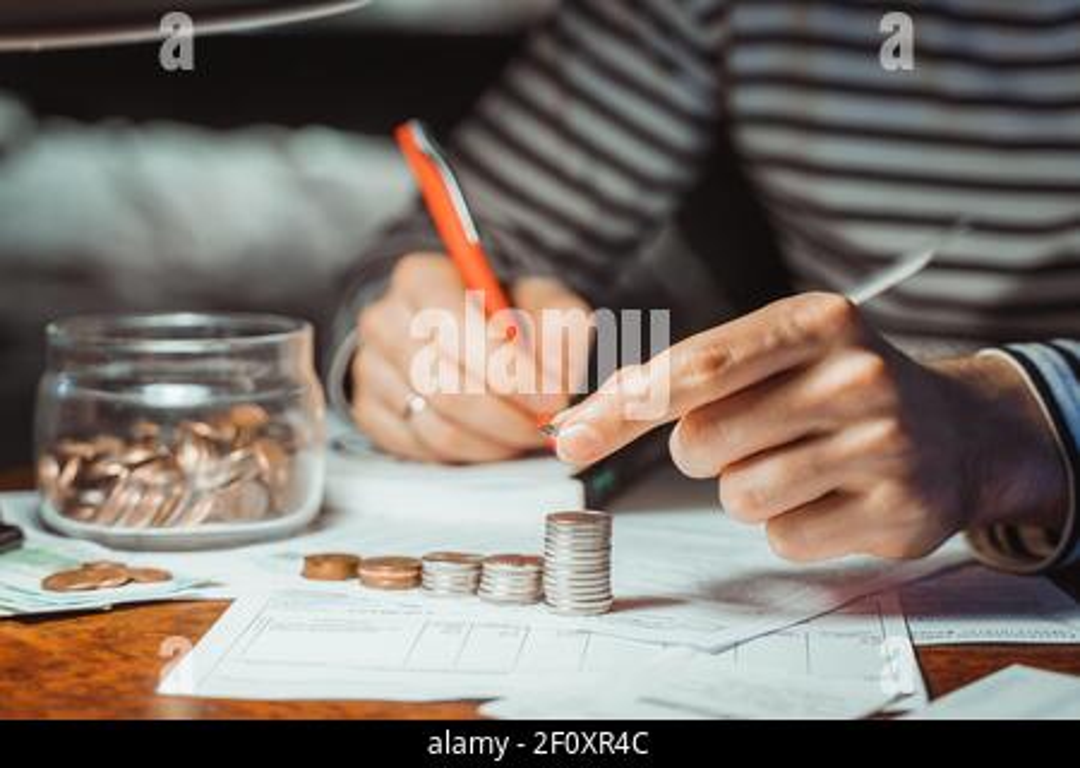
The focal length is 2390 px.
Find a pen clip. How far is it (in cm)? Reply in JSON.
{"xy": [445, 174], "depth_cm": 87.7}
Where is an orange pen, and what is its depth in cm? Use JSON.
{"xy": [454, 224], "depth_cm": 87.5}
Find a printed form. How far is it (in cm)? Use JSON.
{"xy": [498, 649], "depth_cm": 68.6}
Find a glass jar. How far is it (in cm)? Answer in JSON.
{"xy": [178, 430], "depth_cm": 81.0}
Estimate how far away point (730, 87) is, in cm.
114.1
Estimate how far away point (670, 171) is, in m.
1.157
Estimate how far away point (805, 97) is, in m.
1.116
